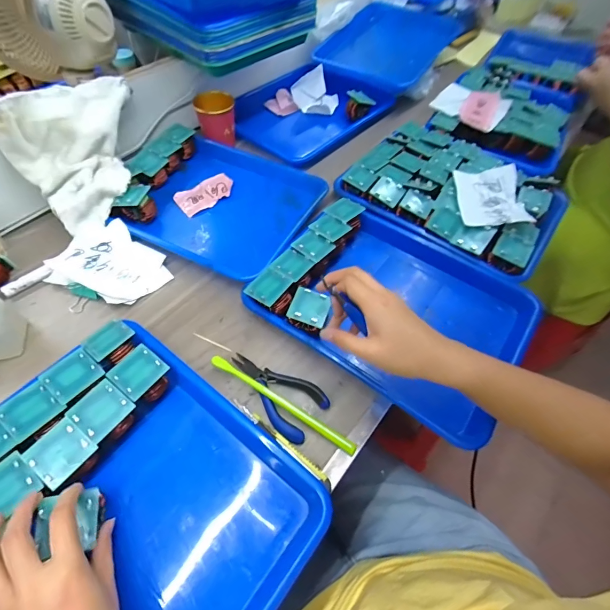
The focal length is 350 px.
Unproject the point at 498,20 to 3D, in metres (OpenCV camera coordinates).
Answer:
(0.785, -1.153, 1.430)

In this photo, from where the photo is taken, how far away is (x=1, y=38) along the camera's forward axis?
1.796ft

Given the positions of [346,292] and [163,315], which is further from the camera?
[163,315]

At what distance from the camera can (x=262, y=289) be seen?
1.436 feet

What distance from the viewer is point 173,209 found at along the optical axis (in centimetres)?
58.7

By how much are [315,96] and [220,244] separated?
499mm

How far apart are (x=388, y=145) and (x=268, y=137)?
25.9 cm

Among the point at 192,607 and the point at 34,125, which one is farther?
the point at 34,125

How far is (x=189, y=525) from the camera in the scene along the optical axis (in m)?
0.334

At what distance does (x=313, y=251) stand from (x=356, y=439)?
24.0 cm

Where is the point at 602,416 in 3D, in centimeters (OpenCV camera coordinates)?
(26.7, 10.0, 31.7)

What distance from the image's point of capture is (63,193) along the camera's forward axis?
0.510 meters

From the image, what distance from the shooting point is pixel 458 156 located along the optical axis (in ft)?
2.121

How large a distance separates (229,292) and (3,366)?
0.922 ft

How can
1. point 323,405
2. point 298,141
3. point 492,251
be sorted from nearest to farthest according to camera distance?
point 323,405 → point 492,251 → point 298,141

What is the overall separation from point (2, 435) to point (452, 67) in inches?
51.16

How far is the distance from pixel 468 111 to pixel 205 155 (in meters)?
0.547

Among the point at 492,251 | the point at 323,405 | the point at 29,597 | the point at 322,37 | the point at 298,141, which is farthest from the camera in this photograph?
the point at 322,37

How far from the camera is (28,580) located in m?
0.244

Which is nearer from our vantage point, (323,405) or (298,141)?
(323,405)

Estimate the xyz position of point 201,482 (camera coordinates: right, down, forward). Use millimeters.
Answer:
(-104, 178, 355)

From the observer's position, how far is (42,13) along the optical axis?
20.65 inches

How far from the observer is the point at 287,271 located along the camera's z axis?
45.0cm
